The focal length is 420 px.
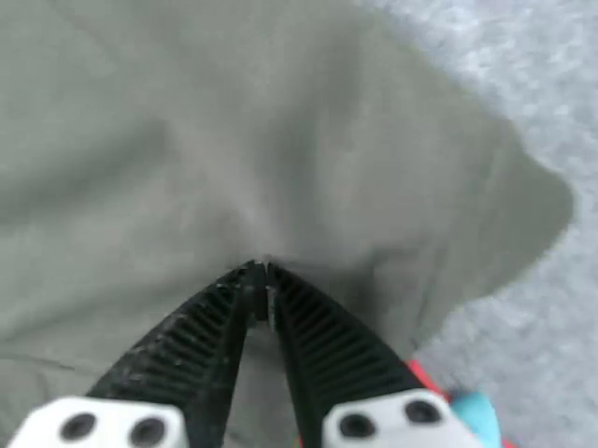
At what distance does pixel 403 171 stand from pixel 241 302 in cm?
6.0

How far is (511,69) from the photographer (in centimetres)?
11.6

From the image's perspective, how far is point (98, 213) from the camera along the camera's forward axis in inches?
4.81

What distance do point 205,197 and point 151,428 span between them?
6.5 centimetres

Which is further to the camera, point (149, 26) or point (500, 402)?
point (500, 402)

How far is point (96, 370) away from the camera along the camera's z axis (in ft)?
0.447

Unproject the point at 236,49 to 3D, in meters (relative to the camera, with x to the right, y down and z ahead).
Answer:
(-0.015, -0.044, 0.112)

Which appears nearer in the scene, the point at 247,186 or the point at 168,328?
the point at 168,328

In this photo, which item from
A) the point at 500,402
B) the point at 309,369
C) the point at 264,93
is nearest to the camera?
the point at 309,369

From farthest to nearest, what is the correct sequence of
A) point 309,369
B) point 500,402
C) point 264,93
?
point 500,402
point 264,93
point 309,369

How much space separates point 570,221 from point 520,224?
1.6cm

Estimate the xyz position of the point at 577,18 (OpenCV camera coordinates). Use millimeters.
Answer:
(76, -53, 112)

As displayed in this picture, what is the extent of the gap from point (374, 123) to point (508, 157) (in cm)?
4.2

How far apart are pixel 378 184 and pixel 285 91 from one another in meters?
0.038

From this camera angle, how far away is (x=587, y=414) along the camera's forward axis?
0.169m

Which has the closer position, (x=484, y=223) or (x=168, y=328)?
(x=168, y=328)

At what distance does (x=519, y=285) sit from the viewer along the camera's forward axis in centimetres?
14.3

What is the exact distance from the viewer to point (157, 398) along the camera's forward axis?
0.082m

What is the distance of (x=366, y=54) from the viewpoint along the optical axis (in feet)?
0.369

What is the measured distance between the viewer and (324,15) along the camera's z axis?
4.26 inches

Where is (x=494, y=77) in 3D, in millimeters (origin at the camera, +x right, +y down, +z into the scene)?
(55, -39, 117)

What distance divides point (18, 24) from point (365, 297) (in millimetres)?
122

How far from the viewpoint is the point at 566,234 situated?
13.7 centimetres
